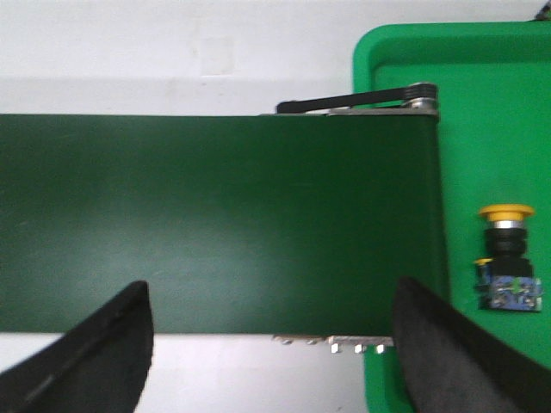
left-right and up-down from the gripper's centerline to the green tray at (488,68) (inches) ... 7.6 to the right; 1.7 up
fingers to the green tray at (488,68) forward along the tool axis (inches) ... 12.2
